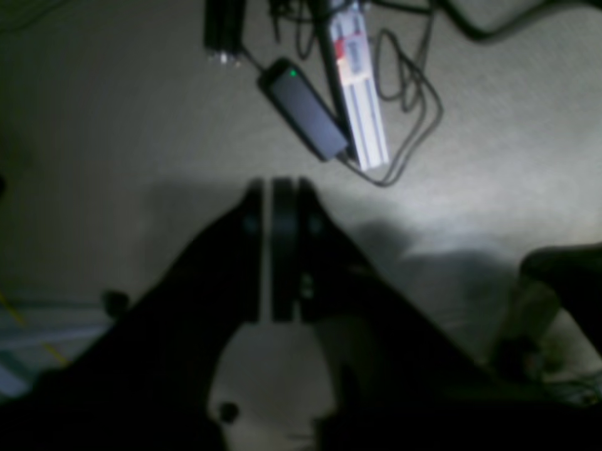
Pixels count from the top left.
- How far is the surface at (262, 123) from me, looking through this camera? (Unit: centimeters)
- 30.7 cm.
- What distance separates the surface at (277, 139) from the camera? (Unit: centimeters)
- 31.4 cm.
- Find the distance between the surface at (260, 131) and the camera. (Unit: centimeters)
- 31.0 cm.
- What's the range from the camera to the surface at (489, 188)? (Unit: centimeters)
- 34.5 cm.
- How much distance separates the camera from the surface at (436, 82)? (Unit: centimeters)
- 29.6 cm.
